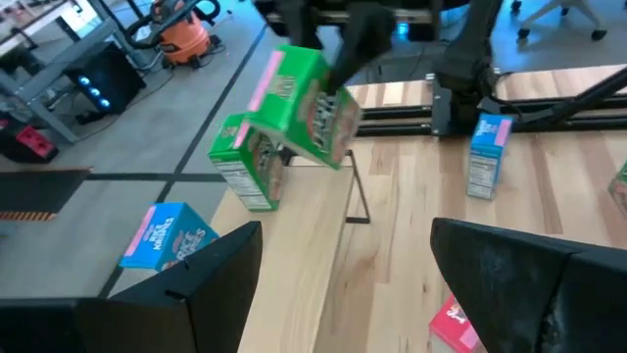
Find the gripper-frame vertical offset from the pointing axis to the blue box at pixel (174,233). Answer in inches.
It's 3.9 in down.

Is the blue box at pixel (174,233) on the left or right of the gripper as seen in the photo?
The blue box at pixel (174,233)? left.

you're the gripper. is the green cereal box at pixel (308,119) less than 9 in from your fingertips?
Yes.

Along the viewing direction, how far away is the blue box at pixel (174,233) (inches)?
Around 12.2 in.

